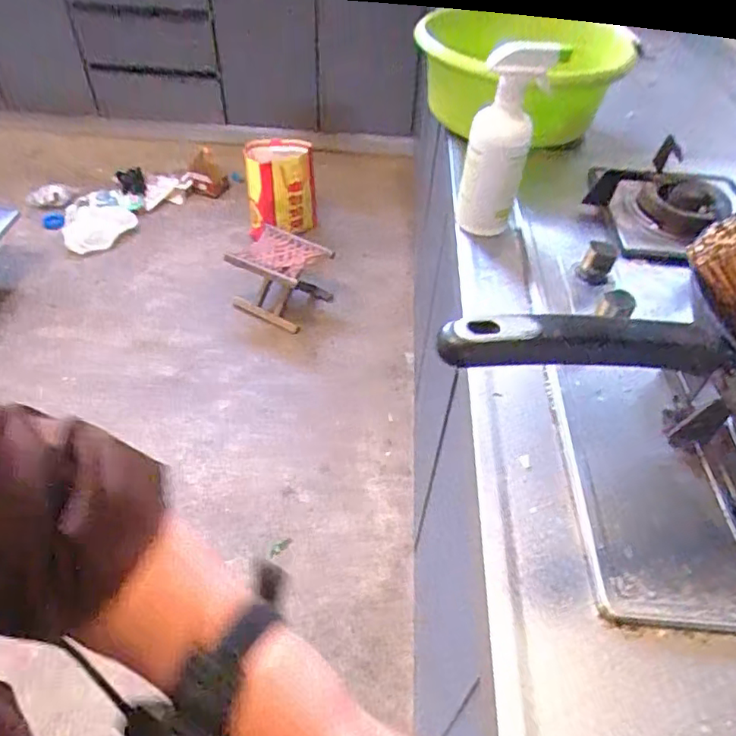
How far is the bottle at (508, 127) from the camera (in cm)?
69.6
